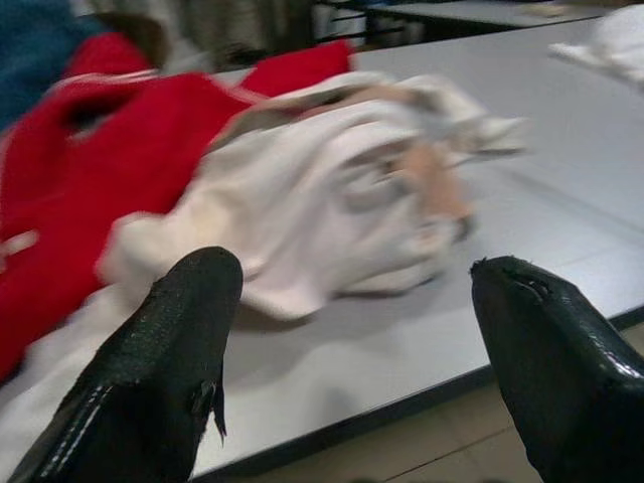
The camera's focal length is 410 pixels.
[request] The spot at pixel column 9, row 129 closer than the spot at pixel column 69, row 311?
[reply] No.
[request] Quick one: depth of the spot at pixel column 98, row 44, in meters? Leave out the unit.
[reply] 0.360
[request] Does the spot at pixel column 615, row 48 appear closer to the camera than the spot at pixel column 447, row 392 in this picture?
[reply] No.
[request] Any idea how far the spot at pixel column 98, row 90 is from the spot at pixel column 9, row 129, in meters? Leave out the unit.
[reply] 0.061
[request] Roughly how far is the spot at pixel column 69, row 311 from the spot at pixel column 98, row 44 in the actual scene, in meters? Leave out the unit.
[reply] 0.291
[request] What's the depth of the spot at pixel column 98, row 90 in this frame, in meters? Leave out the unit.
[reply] 0.285
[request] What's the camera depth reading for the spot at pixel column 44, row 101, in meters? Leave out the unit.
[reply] 0.274
